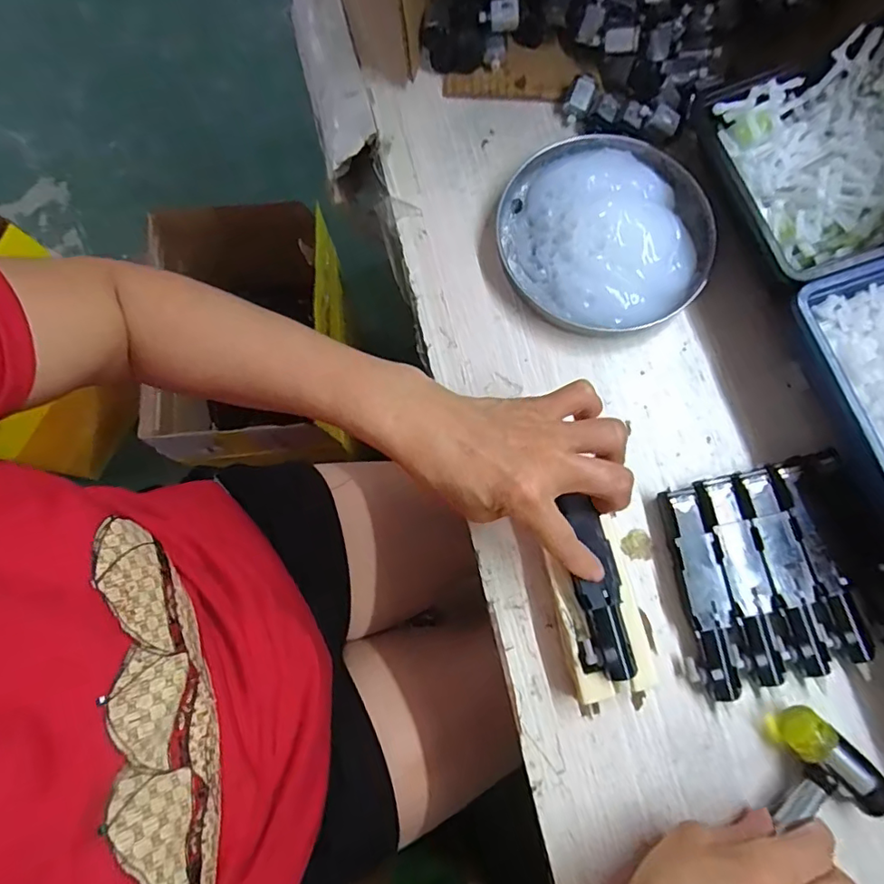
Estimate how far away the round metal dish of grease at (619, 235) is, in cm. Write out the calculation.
Edges: (495, 235), (716, 235)
True size: about 15.0 cm
Size in pixels = 716 - 495 = 221 px
Focal length: about 540 px
Depth = focal length * true size / size in pixels = 540 * 15.0 / 221 = 36.7 cm
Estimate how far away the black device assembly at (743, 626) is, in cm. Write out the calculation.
Edges: (693, 485), (774, 686)
True size: about 12.9 cm
Size in pixels = sqrt((774 - 693)^2 + (686 - 485)^2) = 217 px
Depth = focal length * true size / size in pixels = 540 * 12.9 / 217 = 32.1 cm
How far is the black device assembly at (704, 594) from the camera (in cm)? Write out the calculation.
Edges: (679, 491), (730, 702)
True size: about 12.9 cm
Size in pixels = sqrt((730 - 679)^2 + (702 - 491)^2) = 217 px
Depth = focal length * true size / size in pixels = 540 * 12.9 / 217 = 32.1 cm
